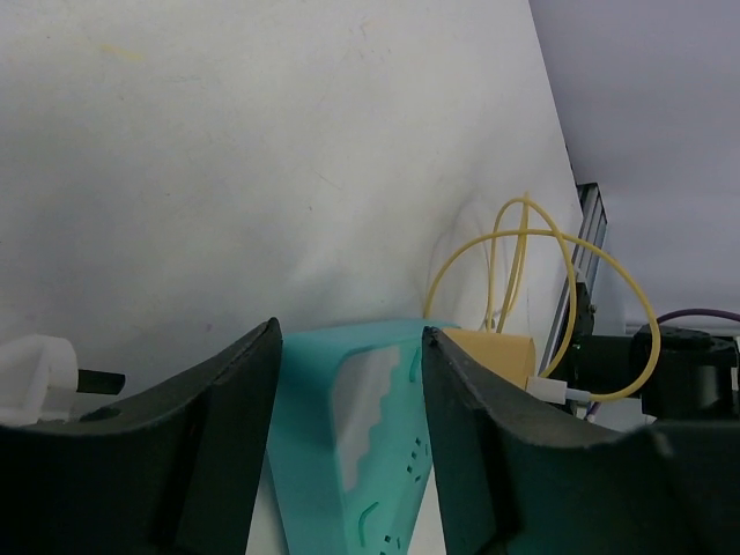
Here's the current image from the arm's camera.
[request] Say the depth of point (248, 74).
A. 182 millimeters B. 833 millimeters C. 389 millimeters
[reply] A. 182 millimeters
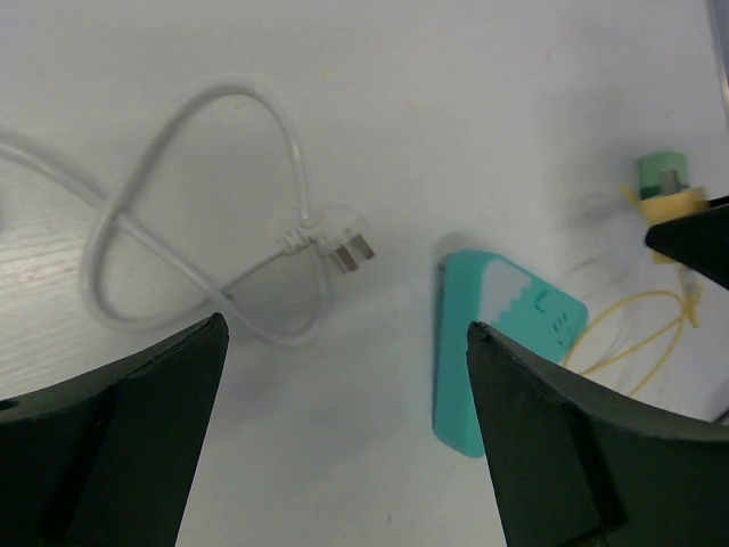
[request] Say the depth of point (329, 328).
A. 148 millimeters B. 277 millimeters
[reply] B. 277 millimeters
